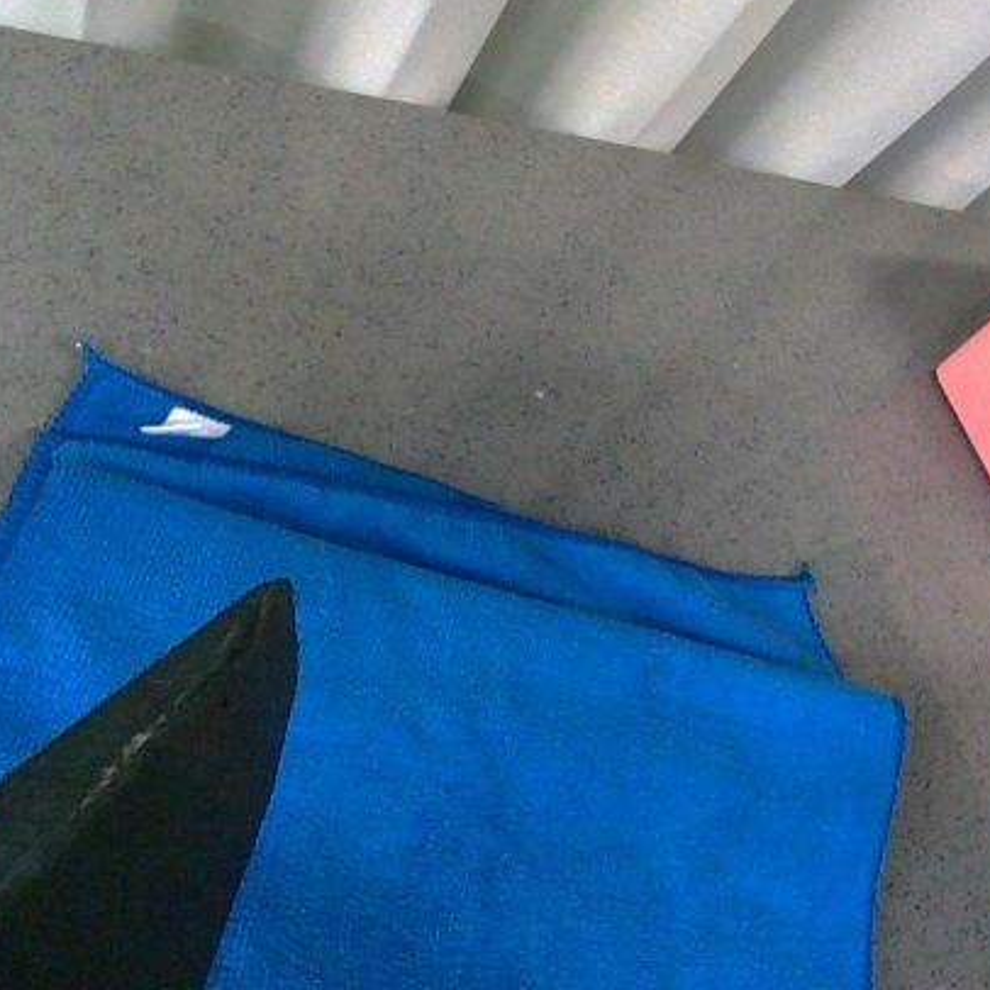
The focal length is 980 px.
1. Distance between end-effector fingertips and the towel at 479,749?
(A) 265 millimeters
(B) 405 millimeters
A
